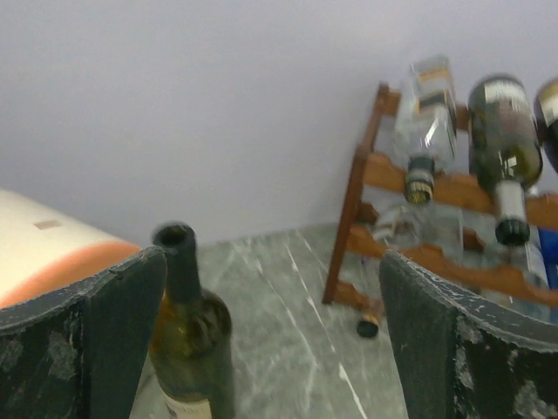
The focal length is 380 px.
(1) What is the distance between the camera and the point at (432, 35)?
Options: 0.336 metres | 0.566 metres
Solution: 0.566 metres
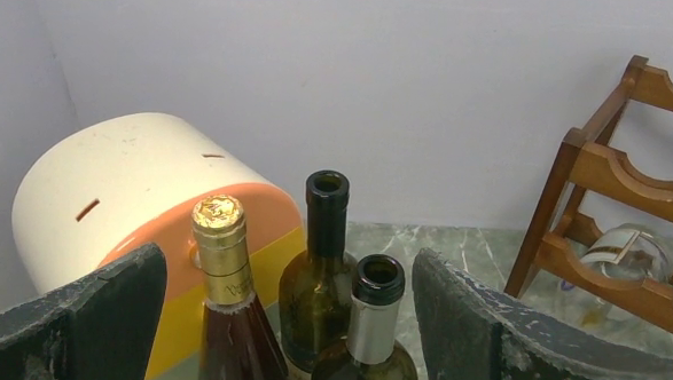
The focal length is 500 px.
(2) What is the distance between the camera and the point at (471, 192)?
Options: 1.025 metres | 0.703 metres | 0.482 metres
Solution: 0.703 metres
